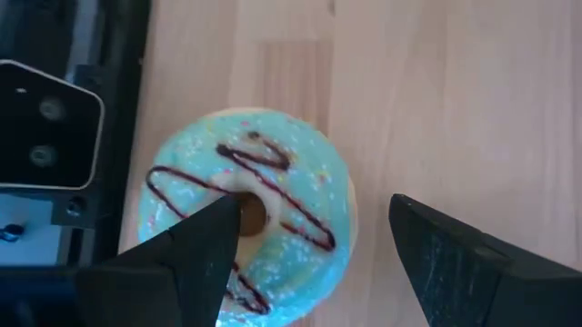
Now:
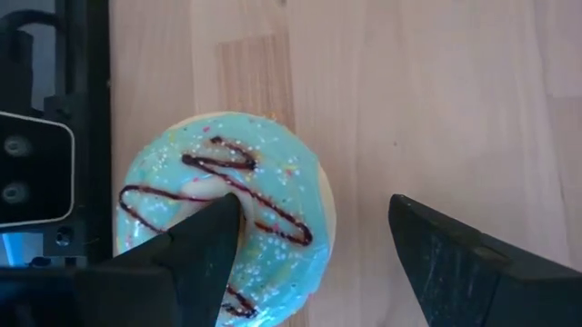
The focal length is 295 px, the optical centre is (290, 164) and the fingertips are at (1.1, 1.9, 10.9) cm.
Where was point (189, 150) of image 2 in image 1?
[225, 141]
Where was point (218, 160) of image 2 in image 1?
[253, 155]
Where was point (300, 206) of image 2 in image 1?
[328, 212]
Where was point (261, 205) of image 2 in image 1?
[289, 206]
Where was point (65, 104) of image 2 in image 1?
[97, 75]
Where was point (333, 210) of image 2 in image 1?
[356, 221]
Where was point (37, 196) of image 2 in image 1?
[61, 162]
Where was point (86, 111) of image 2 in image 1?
[117, 85]
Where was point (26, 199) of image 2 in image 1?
[53, 164]
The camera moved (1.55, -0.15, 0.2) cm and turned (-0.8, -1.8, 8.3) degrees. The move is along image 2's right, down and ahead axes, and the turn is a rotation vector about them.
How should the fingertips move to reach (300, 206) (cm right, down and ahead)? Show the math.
Same point in image 1: (328, 212)
Lens distortion: small
Corrected for the turn = (328, 212) rotated by (0.8, 1.8, -8.3) degrees = (344, 201)
Parallax in x = 344 − 300 = 44 px
Pixels from centre = 344 − 290 = 54 px
Depth = (focal length × move right − pixels from centre × move ahead) / parallax = (295 × 1.55 − 54 × 0.2) / 44 = (457.25 − 10.8) / 44 = 446.45 / 44 = 10.1 cm
Right of the camera = (x − centre x) × depth / focal length = (300 − 290) × 10.1 / 295 = 0.3 cm
Down from the camera = (y − centre y) × depth / focal length = (206 − 164) × 10.1 / 295 = 1.4 cm
From the fingertips = (right, down, depth) − fingertips = (0.3, 1.4, 10.1) − (1.1, 1.9, 10.9) = (-0.8, -0.5, -0.8) cm
Between the fingers? yes
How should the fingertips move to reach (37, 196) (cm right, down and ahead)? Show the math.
Same point in image 1: (61, 162)
Lens distortion: small
Corrected for the turn = (61, 162) rotated by (0.8, 1.8, -8.3) degrees = (77, 190)
Parallax in x = 77 − 37 = 40 px
Pixels from centre = 77 − 290 = -213 px
Depth = (focal length × move right − pixels from centre × move ahead) / parallax = (295 × 1.55 − (-213) × 0.2) / 40 = (457.25 − (-42.6)) / 40 = 499.85 / 40 = 12.5 cm
Right of the camera = (x − centre x) × depth / focal length = (37 − 290) × 12.5 / 295 = -10.7 cm
Down from the camera = (y − centre y) × depth / focal length = (196 − 164) × 12.5 / 295 = 1.4 cm
From the fingertips = (right, down, depth) − fingertips = (-10.7, 1.4, 12.5) − (1.1, 1.9, 10.9) = (-11.8, -0.5, 1.6) cm
Between the fingers? no
